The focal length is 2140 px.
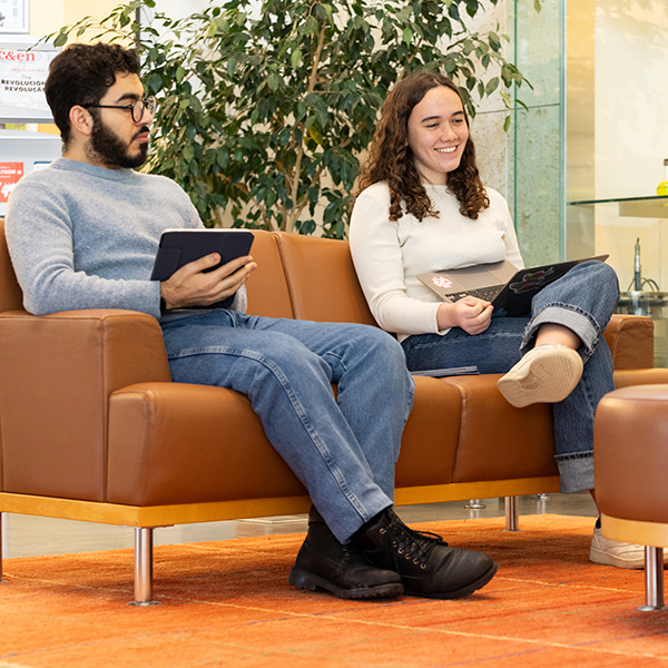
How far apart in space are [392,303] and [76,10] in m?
5.92

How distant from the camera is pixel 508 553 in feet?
16.9

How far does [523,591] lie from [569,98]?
431 cm

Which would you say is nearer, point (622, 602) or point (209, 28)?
point (622, 602)

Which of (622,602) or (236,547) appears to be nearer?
(622,602)

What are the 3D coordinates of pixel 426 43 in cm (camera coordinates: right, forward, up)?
(34, 789, 107)

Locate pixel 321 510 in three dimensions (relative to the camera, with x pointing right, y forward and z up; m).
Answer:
(-0.02, 3.93, -0.32)

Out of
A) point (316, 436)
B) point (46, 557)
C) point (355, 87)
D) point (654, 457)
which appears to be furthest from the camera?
point (355, 87)

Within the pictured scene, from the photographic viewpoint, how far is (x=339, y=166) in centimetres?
747

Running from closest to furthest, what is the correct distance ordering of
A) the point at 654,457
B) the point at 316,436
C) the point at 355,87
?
the point at 654,457 < the point at 316,436 < the point at 355,87

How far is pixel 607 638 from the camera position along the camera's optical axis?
3235mm

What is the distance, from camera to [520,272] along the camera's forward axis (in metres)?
4.81

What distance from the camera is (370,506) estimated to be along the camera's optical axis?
3864 millimetres

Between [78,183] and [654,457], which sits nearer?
[654,457]

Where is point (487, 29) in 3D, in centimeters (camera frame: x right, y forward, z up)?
(61, 852, 121)

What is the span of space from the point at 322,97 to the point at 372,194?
6.60 feet

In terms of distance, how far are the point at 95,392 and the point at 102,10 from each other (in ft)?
23.4

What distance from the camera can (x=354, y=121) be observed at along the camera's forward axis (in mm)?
7471

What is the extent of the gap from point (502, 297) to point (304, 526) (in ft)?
5.84

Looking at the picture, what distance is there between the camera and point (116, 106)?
464 cm

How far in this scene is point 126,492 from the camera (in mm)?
3864

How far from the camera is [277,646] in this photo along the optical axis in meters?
3.17

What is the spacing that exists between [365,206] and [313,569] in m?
1.65
